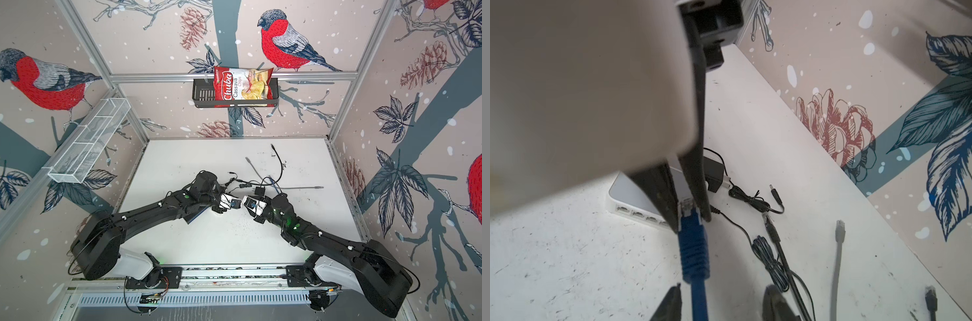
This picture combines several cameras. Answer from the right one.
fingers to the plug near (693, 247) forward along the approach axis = 1.4 centimeters.
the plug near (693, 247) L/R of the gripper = Left.
